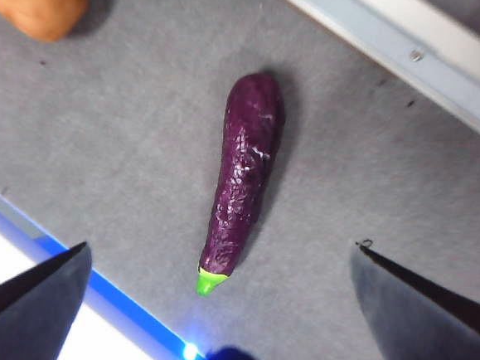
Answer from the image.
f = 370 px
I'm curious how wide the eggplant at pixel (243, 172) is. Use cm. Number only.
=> 3.4
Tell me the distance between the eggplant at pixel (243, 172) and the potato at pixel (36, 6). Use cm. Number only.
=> 17.4
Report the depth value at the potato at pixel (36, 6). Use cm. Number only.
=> 24.5
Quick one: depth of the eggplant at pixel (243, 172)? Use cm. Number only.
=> 25.6
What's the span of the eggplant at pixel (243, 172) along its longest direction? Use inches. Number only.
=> 6.1
